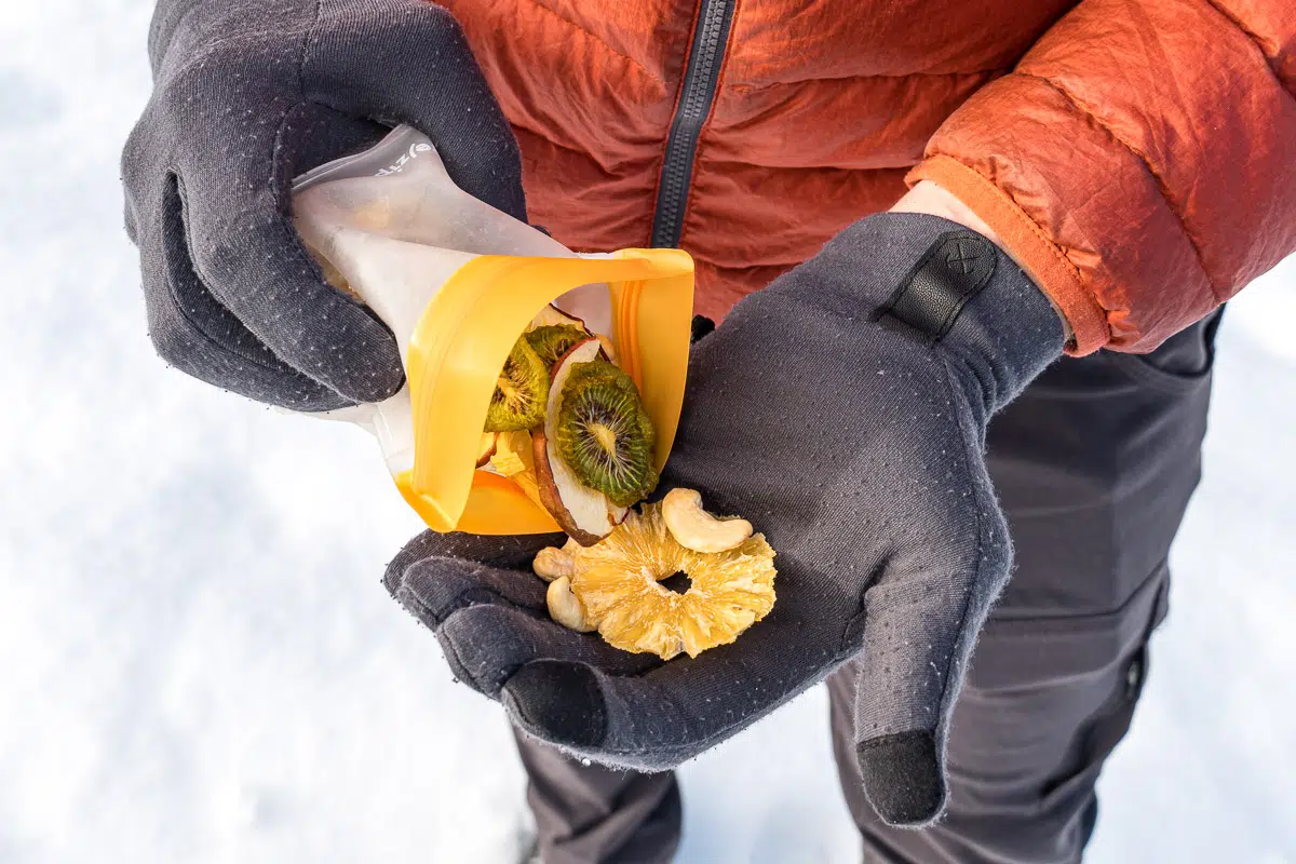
### Length of the dried kiwi slice seen at <605, 433>? Report lengths in cm. No need to be exact. Tell me briefly.
around 5 centimetres

### Q: distance between the black fleece glove seen at <827, 499> and the dried apple slice seen at <559, 478>? Report lengths in cm. No need to be exact. Tell me briefly.
About 8 centimetres.

### Looking at the picture, what's the actual width of the dried fruit seen at <666, 610>? Report lengths in cm. No need to be exact. Tell me briefly.
It measures about 6 centimetres.

### The black fleece glove seen at <827, 499>: how wide? Report lengths in cm. No need to be exact. Tell me briefly.
My estimate is 12 centimetres.

